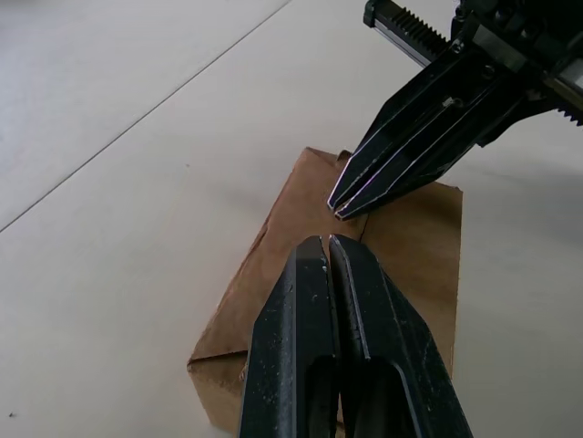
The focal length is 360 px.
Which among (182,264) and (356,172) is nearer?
(356,172)

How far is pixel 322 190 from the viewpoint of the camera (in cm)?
13.2

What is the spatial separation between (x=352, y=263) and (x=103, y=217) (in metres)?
0.169

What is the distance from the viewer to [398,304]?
0.066m

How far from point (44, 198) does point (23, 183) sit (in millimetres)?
18

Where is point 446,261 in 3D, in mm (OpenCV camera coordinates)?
(51, 15, 117)

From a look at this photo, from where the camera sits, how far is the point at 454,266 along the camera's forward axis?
117mm

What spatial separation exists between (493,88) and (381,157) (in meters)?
0.044

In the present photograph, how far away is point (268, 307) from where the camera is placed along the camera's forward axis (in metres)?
0.069

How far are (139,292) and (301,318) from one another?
13.1 centimetres

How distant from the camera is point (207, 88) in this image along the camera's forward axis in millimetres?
280

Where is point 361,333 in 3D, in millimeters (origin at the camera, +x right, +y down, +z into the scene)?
(11, 19, 59)

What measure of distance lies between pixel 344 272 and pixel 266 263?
0.149 ft

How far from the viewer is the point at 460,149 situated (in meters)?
0.115

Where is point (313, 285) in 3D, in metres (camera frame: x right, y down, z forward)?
(0.004, 0.013, 0.069)

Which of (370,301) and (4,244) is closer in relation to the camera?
(370,301)

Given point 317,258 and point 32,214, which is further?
point 32,214

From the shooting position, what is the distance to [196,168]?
0.225m

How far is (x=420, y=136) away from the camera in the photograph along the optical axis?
11.5cm

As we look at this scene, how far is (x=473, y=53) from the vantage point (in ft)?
0.403

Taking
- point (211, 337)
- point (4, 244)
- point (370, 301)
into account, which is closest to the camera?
point (370, 301)

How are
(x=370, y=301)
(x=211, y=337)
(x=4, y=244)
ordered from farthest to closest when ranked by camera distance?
1. (x=4, y=244)
2. (x=211, y=337)
3. (x=370, y=301)

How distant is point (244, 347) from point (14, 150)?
0.706 ft
